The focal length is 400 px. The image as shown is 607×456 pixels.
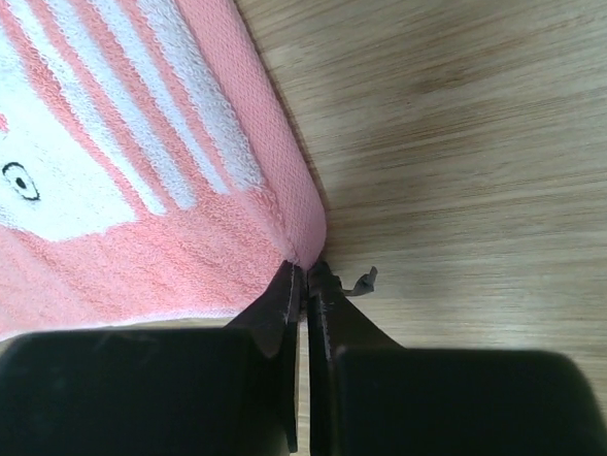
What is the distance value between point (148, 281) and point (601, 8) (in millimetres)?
187

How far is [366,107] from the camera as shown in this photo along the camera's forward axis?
11.0cm

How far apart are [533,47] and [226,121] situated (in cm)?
8.4

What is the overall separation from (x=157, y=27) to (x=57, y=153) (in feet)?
0.256

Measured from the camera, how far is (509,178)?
10.6cm

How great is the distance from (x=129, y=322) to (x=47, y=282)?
5.3cm

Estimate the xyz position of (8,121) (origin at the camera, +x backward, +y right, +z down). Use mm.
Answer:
(-160, -116, -42)

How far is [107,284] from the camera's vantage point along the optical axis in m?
0.205

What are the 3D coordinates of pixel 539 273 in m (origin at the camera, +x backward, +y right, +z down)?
(-0.118, 0.071, 0.014)

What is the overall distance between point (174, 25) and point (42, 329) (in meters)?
0.235

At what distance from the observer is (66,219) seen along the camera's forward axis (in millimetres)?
186

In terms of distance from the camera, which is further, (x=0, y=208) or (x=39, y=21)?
(x=0, y=208)

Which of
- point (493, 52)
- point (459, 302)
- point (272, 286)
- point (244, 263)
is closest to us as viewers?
point (493, 52)

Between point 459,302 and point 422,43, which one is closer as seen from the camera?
point 422,43

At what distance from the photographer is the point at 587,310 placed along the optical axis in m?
0.119

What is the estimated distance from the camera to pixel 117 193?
0.534ft

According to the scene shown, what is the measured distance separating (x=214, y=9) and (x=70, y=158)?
91 millimetres

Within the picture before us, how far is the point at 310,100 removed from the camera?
0.377 feet

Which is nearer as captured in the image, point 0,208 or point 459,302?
point 459,302

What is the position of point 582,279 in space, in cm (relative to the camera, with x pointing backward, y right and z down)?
(-11.4, 8.1, 1.5)

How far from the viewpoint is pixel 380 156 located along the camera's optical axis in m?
0.116

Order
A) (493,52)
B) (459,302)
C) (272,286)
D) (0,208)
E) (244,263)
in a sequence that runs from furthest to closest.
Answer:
(0,208)
(244,263)
(459,302)
(272,286)
(493,52)

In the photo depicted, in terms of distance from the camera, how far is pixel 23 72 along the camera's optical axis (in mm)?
143
